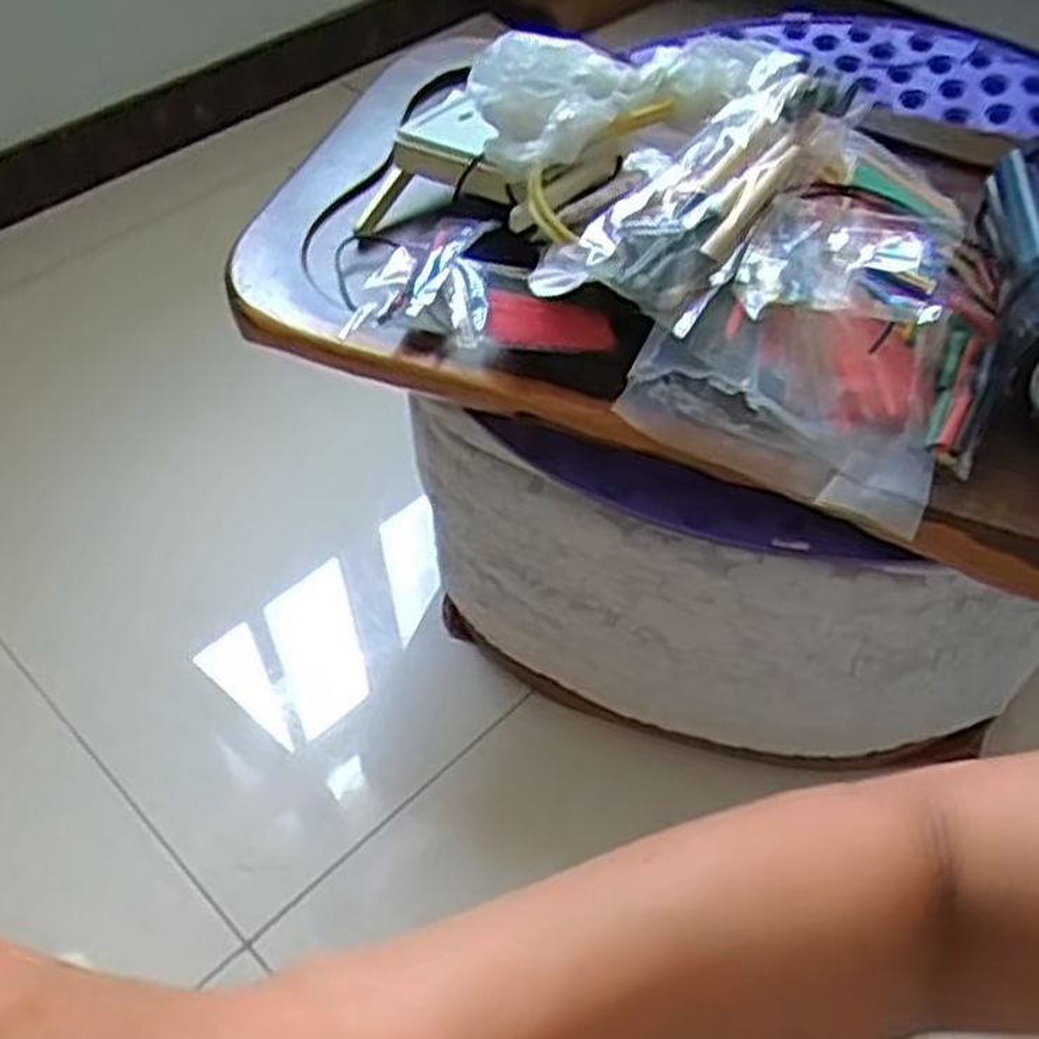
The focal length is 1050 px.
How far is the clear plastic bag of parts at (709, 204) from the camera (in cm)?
61.7
